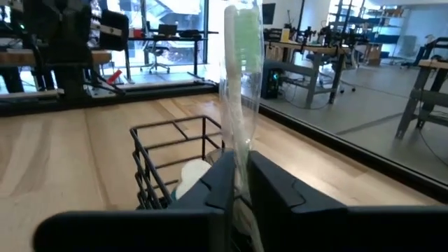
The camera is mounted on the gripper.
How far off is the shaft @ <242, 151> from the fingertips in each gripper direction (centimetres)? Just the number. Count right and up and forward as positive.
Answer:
(-0.2, 1.0, -0.8)
